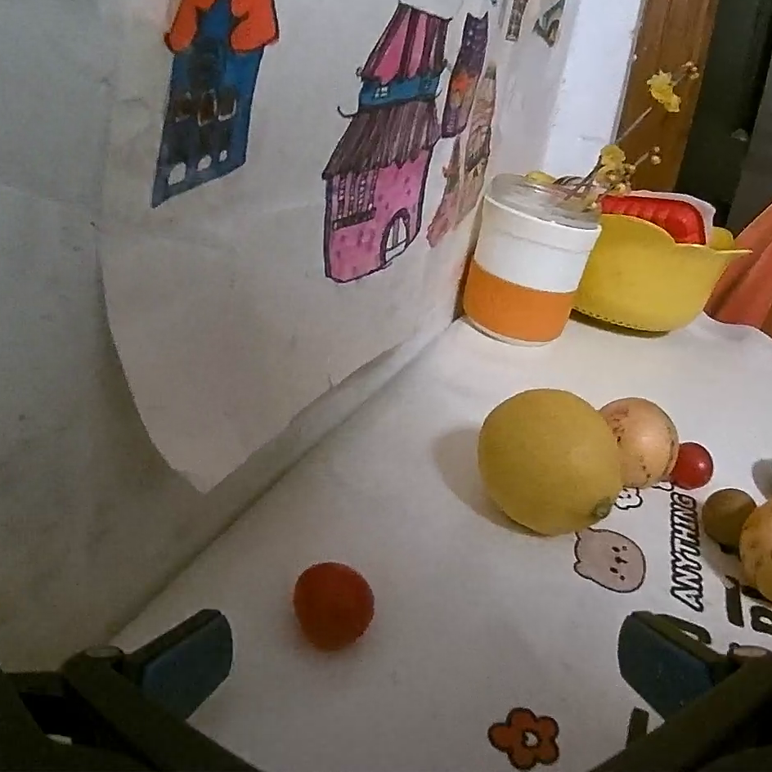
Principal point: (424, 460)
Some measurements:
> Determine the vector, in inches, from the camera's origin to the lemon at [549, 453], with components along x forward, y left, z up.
(8.7, -1.8, 0.2)
